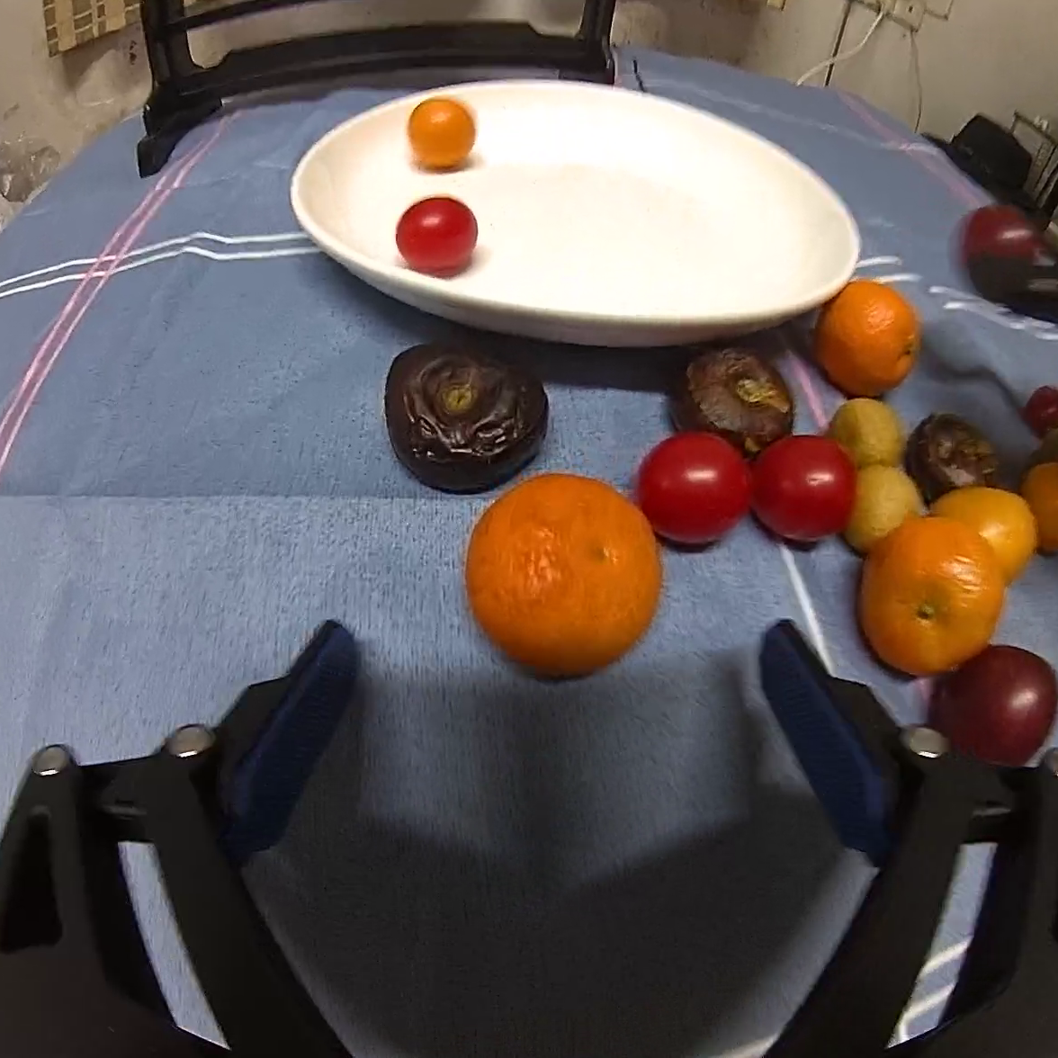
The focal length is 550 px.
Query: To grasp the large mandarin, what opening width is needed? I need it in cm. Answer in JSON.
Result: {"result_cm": 4.2}
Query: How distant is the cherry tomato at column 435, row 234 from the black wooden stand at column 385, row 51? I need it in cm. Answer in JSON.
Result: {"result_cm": 28.5}
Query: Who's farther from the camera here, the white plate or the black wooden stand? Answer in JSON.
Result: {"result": "black wooden stand"}
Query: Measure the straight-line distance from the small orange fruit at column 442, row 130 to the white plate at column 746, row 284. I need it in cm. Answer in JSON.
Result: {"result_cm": 16.0}
